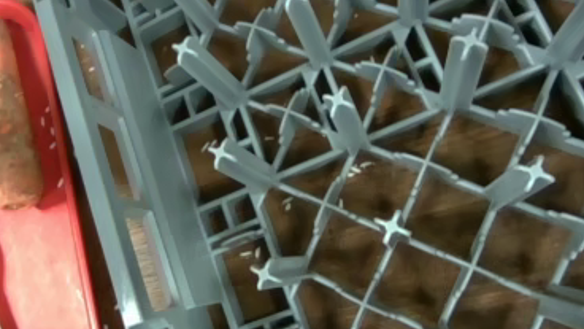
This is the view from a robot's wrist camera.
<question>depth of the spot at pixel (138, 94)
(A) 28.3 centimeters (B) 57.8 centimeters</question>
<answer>(A) 28.3 centimeters</answer>
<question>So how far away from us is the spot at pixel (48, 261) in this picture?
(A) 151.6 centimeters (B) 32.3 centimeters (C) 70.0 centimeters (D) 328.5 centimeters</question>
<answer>(B) 32.3 centimeters</answer>
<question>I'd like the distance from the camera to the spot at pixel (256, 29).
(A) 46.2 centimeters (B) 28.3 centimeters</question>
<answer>(B) 28.3 centimeters</answer>
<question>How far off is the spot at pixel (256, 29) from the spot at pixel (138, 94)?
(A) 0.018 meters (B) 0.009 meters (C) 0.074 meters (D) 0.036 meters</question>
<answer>(C) 0.074 meters</answer>
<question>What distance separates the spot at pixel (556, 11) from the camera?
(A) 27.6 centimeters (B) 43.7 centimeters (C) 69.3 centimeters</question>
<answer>(A) 27.6 centimeters</answer>
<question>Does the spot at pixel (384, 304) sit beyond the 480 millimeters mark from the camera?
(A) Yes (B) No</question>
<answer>(B) No</answer>
